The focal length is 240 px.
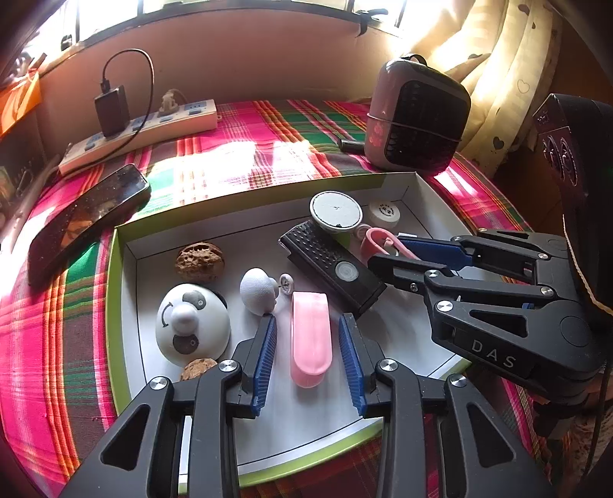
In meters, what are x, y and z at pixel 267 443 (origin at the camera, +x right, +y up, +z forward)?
(-0.019, -0.090, 0.090)

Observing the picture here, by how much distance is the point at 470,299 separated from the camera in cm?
8.9

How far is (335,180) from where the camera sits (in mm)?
160

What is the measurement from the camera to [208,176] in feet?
0.648

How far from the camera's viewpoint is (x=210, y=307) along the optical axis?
113mm

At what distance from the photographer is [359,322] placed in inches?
5.37

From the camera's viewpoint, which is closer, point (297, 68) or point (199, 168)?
point (199, 168)

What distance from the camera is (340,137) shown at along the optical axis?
286 millimetres

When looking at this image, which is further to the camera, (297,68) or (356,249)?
(297,68)

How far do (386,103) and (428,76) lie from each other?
0.182ft

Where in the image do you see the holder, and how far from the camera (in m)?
[377, 239], 0.155 m

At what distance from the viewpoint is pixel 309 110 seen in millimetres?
342

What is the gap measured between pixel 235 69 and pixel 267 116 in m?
0.162

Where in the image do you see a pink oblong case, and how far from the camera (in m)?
(310, 337), 0.104 m

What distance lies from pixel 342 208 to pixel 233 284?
0.082m

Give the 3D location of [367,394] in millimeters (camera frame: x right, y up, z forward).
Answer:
(20, -45, 68)

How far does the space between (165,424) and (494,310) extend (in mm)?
129

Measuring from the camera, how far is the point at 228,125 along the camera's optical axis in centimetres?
27.3

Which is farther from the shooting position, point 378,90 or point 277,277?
point 378,90
